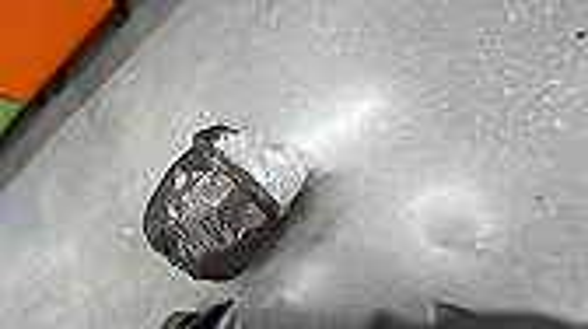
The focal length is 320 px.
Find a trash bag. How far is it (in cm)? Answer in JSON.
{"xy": [204, 215], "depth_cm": 57.9}
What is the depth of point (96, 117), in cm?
118.0
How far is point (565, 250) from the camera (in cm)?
51.0
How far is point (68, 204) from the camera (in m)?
1.17
